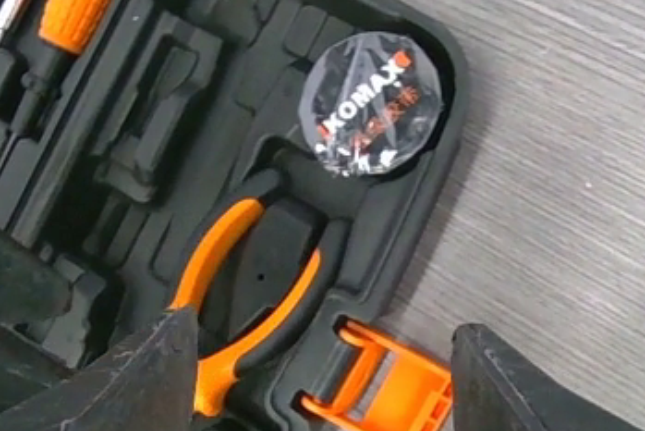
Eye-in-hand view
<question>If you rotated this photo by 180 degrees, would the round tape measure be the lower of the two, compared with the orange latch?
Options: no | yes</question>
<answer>yes</answer>
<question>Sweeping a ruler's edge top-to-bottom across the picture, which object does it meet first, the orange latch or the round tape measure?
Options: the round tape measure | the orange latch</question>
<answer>the round tape measure</answer>
